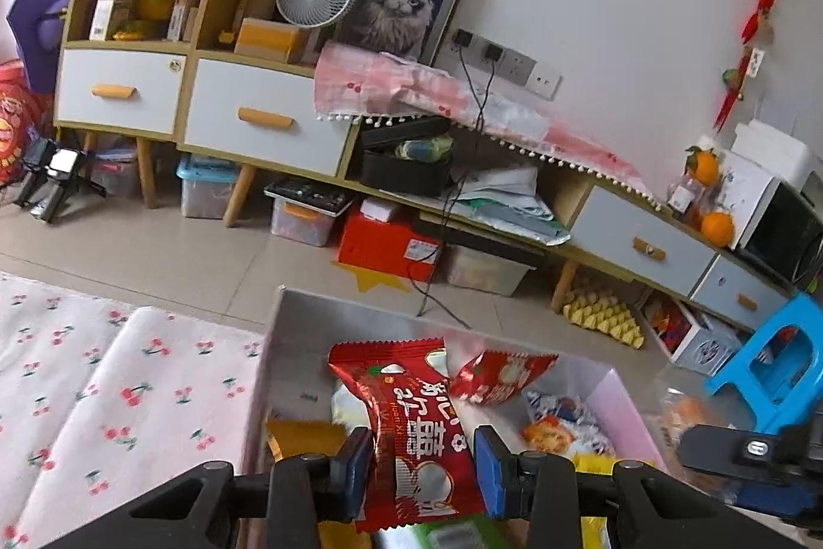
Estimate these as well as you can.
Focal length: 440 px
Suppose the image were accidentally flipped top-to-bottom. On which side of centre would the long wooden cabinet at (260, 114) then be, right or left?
Left

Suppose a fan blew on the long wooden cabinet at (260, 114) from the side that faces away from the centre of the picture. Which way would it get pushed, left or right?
Right

